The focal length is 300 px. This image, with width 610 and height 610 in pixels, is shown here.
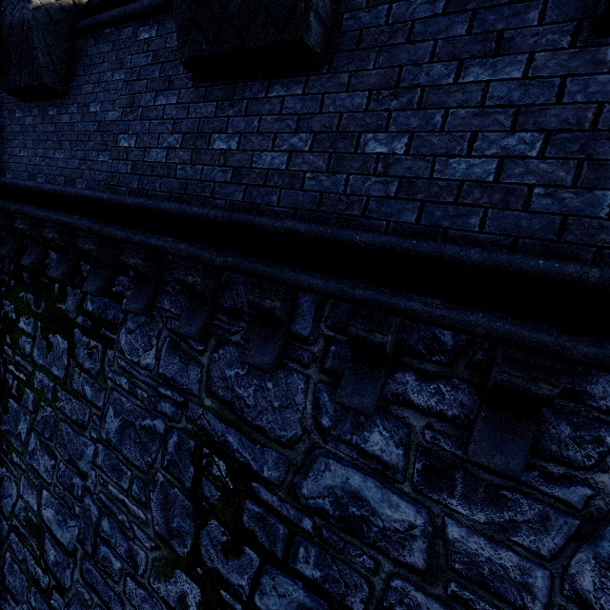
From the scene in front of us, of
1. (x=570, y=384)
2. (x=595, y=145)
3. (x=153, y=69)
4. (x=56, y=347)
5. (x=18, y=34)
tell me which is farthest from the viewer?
(x=56, y=347)

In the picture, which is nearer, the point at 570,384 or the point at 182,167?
the point at 570,384

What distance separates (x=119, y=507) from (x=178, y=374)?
7.05 feet

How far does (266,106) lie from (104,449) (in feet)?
15.7

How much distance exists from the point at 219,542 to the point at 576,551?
313 cm

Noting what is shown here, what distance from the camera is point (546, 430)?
2053 millimetres

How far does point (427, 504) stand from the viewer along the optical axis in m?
2.37

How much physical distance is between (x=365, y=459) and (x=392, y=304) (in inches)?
55.5

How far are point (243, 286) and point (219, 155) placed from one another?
4.18ft

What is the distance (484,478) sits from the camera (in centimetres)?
220

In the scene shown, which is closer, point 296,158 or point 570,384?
point 570,384

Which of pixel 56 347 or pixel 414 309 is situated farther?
pixel 56 347

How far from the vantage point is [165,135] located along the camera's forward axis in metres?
3.20

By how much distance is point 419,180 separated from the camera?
2.01m

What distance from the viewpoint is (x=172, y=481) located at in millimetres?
3645

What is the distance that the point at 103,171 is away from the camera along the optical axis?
370cm

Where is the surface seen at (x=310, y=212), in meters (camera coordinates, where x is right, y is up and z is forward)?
(0.04, 0.72, 2.38)

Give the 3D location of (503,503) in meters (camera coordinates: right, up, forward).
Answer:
(1.40, -1.40, 2.14)

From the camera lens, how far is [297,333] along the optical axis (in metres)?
2.95

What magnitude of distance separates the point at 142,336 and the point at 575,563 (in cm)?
456

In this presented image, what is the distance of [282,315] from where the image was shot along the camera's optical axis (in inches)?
110

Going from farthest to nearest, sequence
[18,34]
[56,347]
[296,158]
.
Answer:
[56,347] > [18,34] > [296,158]

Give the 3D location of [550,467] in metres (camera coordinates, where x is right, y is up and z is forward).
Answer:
(1.64, -1.08, 2.04)
